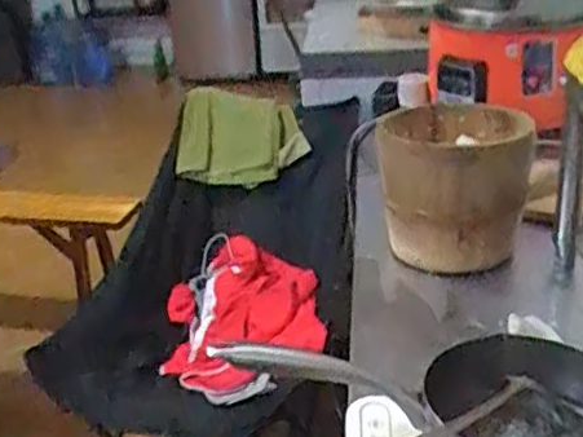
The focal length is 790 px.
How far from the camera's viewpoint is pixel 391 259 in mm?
1137

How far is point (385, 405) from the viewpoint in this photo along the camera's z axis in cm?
77.4

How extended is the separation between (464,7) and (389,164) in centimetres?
55.4

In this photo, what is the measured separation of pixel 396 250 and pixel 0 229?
151.4 centimetres

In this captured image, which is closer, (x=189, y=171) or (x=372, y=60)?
(x=372, y=60)

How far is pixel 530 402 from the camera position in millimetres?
708

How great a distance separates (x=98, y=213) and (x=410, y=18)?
1.066 metres

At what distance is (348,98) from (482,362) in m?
1.199

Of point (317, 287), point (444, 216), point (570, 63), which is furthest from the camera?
point (317, 287)

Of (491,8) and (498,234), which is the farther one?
(491,8)

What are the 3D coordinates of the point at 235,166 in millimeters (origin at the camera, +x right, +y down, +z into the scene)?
(-133, -125, 1882)

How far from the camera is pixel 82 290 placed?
2.579 meters

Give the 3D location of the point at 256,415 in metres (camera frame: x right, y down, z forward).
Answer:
(-0.065, 0.365, 1.456)

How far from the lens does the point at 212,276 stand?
176.5 cm

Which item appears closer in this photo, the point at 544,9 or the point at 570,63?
the point at 570,63

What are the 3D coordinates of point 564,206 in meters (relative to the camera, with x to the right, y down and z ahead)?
(0.380, -0.017, 1.096)

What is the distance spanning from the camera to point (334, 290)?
5.378ft

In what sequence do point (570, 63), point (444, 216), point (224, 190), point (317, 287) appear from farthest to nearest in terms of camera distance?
point (224, 190), point (317, 287), point (444, 216), point (570, 63)

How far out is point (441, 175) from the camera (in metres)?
1.045

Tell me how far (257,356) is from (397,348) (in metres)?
0.339

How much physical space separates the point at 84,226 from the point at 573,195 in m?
1.461

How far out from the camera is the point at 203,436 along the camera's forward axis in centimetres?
158.3

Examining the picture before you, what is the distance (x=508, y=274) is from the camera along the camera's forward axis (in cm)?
113.8
